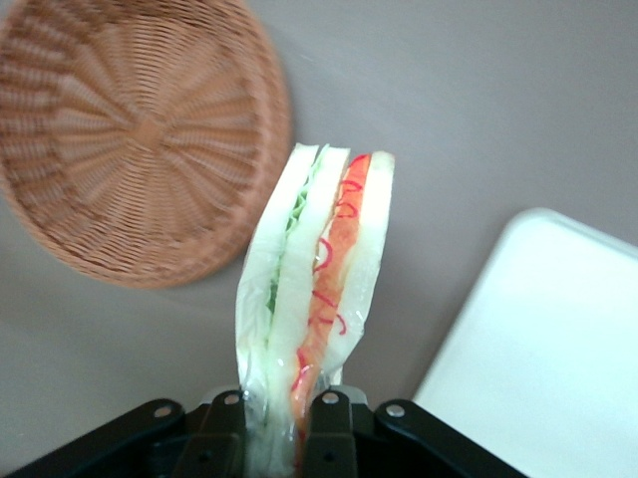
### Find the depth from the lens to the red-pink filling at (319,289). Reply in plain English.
It's 5.1 inches away.

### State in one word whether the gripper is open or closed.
Closed

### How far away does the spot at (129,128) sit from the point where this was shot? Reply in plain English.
About 15.3 inches from the camera.

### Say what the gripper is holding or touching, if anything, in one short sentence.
The gripper is holding a wrapped sandwich.

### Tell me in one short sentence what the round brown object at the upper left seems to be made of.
It seems to be made of woven wicker.

